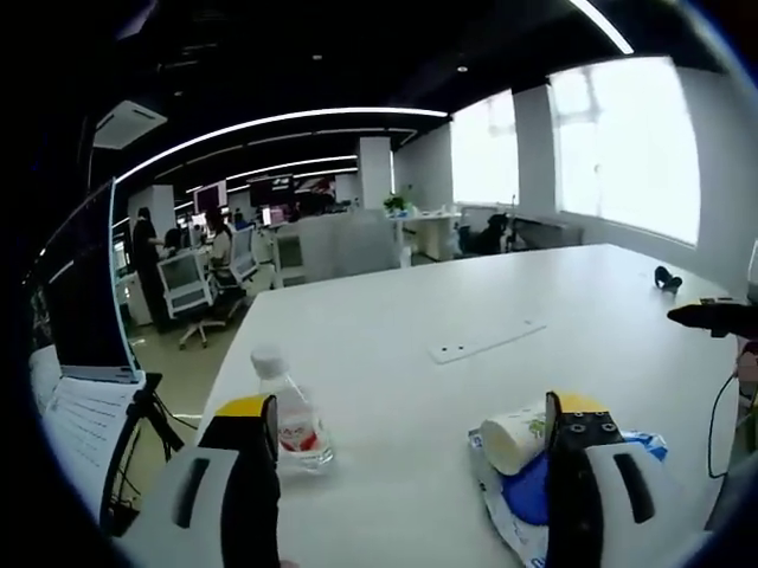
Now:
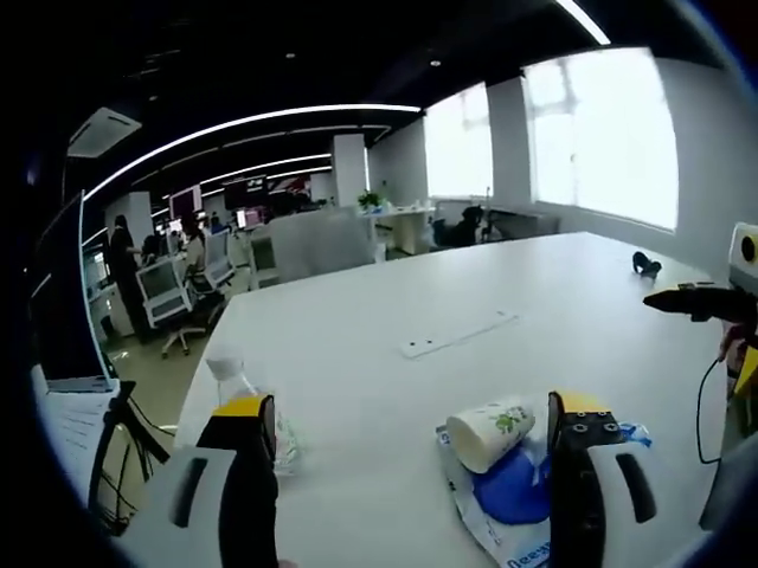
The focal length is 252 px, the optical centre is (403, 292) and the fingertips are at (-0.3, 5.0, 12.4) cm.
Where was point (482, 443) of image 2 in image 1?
[516, 446]
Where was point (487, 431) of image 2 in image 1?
[521, 435]
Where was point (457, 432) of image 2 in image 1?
[492, 435]
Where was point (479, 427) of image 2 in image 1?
[514, 431]
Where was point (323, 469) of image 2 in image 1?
[354, 469]
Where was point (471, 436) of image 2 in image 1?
[507, 439]
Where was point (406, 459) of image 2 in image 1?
[438, 461]
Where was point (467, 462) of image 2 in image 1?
[498, 464]
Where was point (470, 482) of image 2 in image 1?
[499, 483]
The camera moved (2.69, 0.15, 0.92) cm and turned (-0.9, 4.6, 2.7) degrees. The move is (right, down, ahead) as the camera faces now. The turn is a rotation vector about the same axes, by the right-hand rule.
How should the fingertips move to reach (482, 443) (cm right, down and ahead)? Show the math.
Same point in image 1: (516, 446)
Lens distortion: too large to triangulate
Depth by eye ≈ 19.3 cm
Right of the camera ≈ 7.2 cm
Down from the camera ≈ 13.9 cm
Offset = (right, down, depth) - fingertips = (7.2, 13.9, 19.3) - (-0.3, 5.0, 12.4) = (7.5, 8.9, 6.9) cm
If I closed now, would that point be between the fingertips? no
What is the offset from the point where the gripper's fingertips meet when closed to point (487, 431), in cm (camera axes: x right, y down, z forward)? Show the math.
Same point in image 1: (521, 435)
Lens distortion: too large to triangulate
Depth by eye ≈ 20.2 cm
Right of the camera ≈ 7.9 cm
Down from the camera ≈ 13.2 cm
Offset = (right, down, depth) - fingertips = (7.9, 13.2, 20.2) - (-0.3, 5.0, 12.4) = (8.2, 8.2, 7.8) cm
If I closed now, would that point be between the fingertips? no
